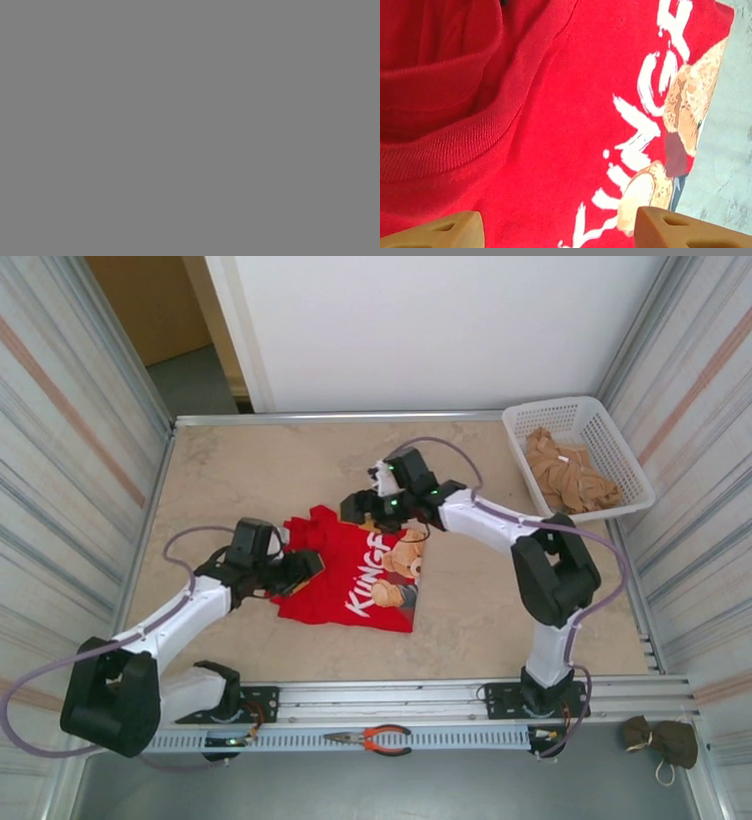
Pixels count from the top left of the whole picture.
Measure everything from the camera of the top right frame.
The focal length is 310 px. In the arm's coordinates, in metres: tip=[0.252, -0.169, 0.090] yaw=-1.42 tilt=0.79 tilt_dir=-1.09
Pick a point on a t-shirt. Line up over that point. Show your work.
T-shirt: at (565, 78)
Going straight down, the gripper lands at: (464, 166)
Gap right in the image: about 0.057 m
Gap up in the image: about 0.033 m
Image right, in the arm's axes = (cos(yaw), sin(yaw)) = (cos(-1.42), sin(-1.42)) = (0.150, -0.989)
Image up, in the arm's axes = (-sin(yaw), cos(yaw)) = (0.989, 0.150)
Move = gap right * image right + gap up * image up = 0.057 * (0.150, -0.989) + 0.033 * (0.989, 0.150) = (0.041, -0.051) m
Target = tip + move = (0.252, -0.169) + (0.041, -0.051) = (0.293, -0.220) m
Length of the move = sqrt(0.041^2 + (-0.051)^2) = 0.065 m
Lined up before moving (within 0.02 m)? 0.065 >= 0.02, so no
